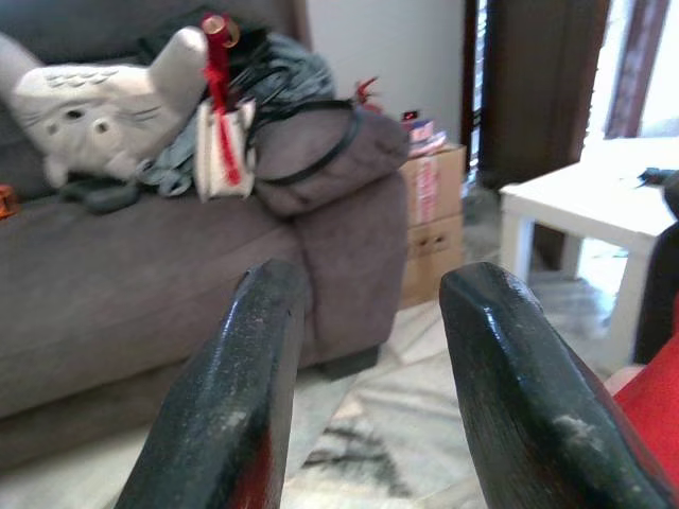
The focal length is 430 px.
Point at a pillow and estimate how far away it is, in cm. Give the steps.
Pixel: (312, 127)
Edges: (256, 179), (401, 126)
Span in the image = √((401 − 256)² + (179 − 126)²) = 154 px
Physical span ≈ 28.1 cm
Depth = focal length × physical span / span in the image = 430 × 28.1 / 154 = 78.5 cm
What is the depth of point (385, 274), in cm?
88.3
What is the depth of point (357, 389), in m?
0.961
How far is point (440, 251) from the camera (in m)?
1.169
